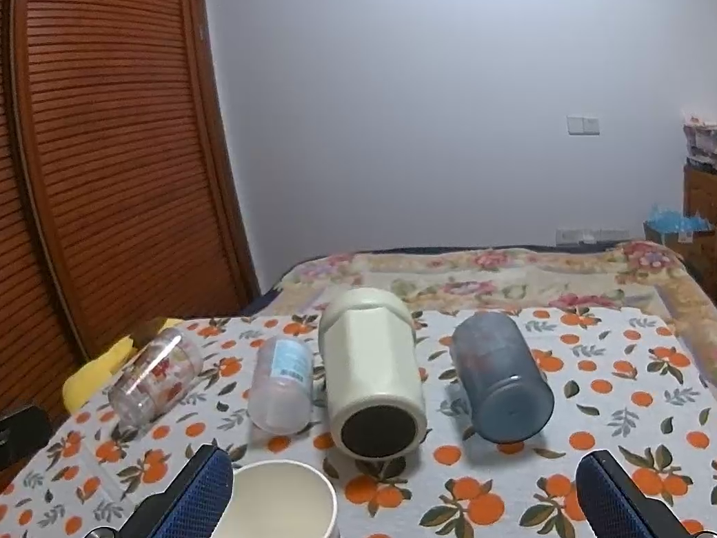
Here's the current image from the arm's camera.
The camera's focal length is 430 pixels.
With only rightward moves allowed in the camera's view, which of the blue cup near (502, 378) or the frosted plastic cup near (282, 382) should be moved to close the gap between them? -> The frosted plastic cup.
A crop window is centered on the frosted plastic cup near (282, 382). To re-center it on the blue cup near (502, 378), which way should it slide, left or right? -> Right.
